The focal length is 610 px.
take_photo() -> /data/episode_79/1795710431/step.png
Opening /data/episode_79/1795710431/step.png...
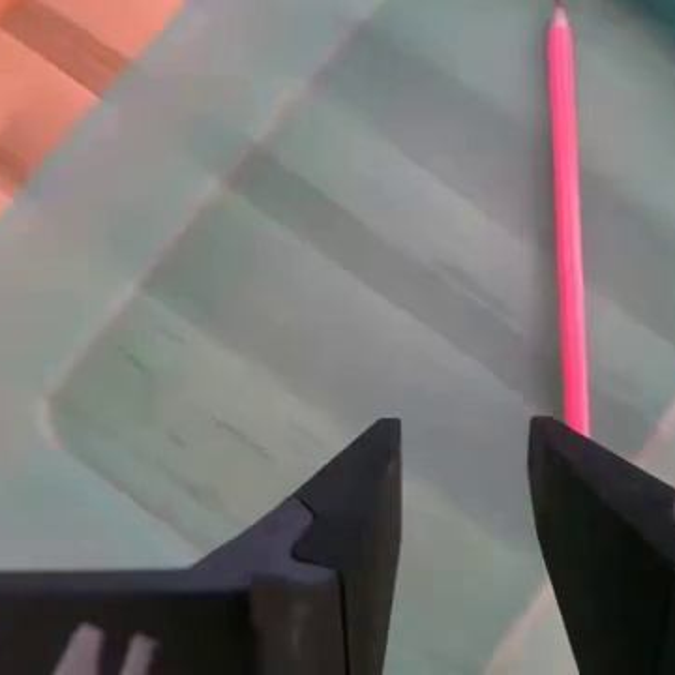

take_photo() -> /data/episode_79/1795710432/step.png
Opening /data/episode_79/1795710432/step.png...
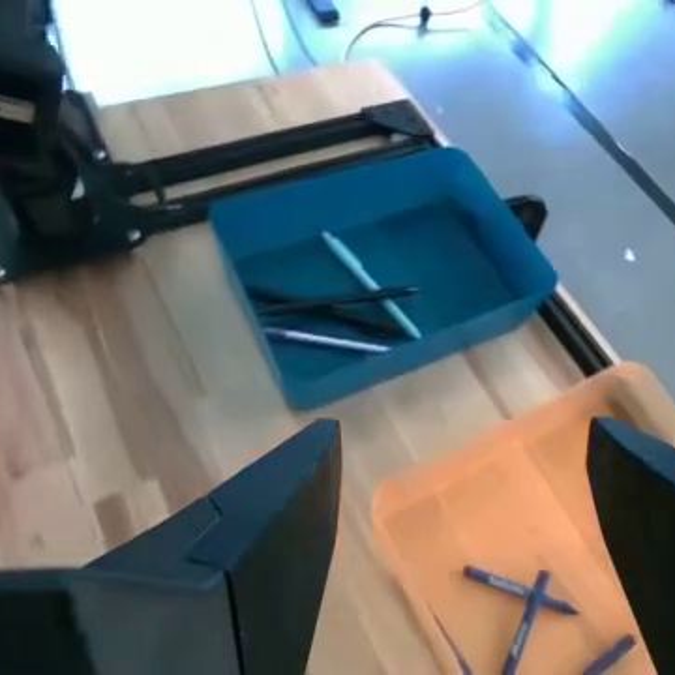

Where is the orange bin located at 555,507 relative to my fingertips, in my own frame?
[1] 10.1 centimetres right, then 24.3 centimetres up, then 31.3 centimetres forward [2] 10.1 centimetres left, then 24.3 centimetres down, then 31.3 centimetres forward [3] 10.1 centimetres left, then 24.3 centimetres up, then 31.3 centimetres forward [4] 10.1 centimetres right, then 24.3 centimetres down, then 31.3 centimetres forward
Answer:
[4] 10.1 centimetres right, then 24.3 centimetres down, then 31.3 centimetres forward
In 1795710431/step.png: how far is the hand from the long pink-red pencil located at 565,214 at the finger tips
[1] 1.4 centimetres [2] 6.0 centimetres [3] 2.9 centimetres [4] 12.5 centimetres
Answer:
[4] 12.5 centimetres
